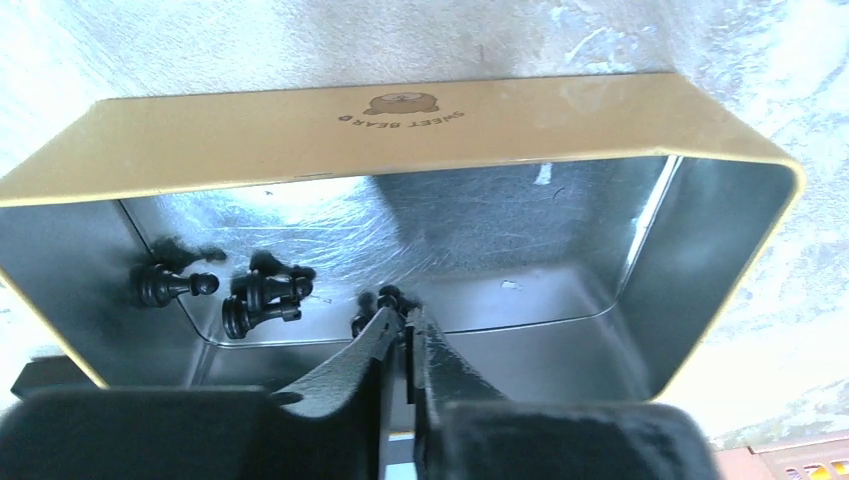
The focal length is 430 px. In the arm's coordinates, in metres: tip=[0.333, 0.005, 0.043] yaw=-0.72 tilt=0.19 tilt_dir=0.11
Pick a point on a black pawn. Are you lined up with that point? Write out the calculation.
Black pawn: at (163, 285)
Going straight down, the gripper lands at: (402, 260)
Gap right in the image: about -0.085 m
Gap up in the image: about 0.006 m, after correcting for the viewing angle (in raw pixels, the point is below the landing spot)
Image right, in the arm's axes = (cos(yaw), sin(yaw)) = (cos(-0.72), sin(-0.72)) = (0.752, -0.659)
Image up, in the arm's axes = (-sin(yaw), cos(yaw)) = (0.659, 0.752)
Move = gap right * image right + gap up * image up = -0.085 * (0.752, -0.659) + 0.006 * (0.659, 0.752) = (-0.060, 0.061) m
Target = tip + move = (0.333, 0.005) + (-0.060, 0.061) = (0.273, 0.066) m
Distance to move = sqrt((-0.060)^2 + 0.061^2) = 0.086 m
Lined up (within 0.02 m)? 0.086 >= 0.02, so no
